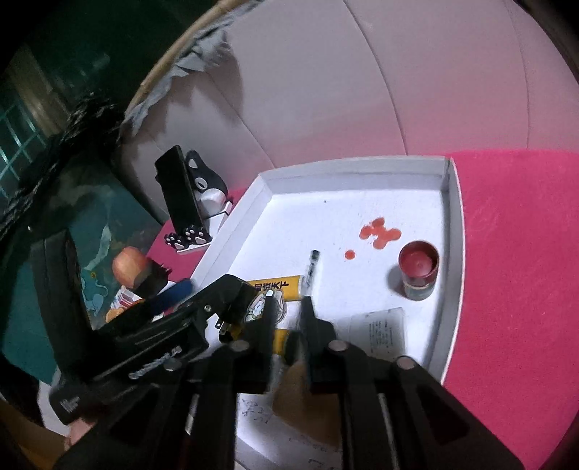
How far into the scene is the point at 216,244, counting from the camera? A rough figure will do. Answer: 0.26 meters
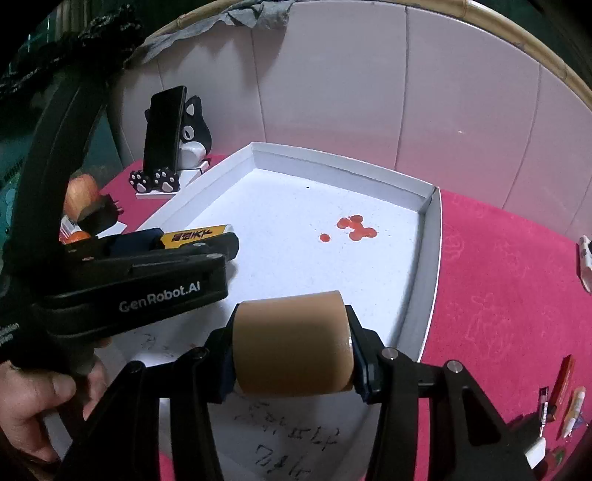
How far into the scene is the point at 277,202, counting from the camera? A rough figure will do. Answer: 0.26 meters
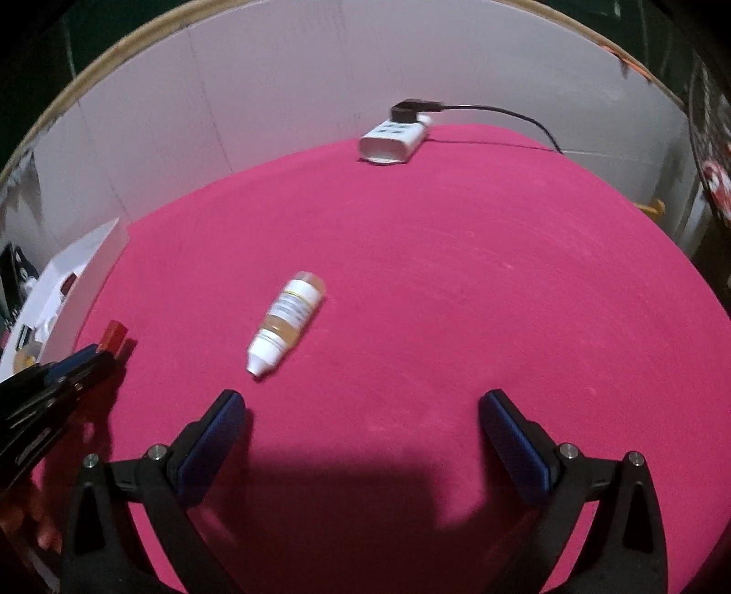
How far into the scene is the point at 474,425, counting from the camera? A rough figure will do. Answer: 0.11 meters
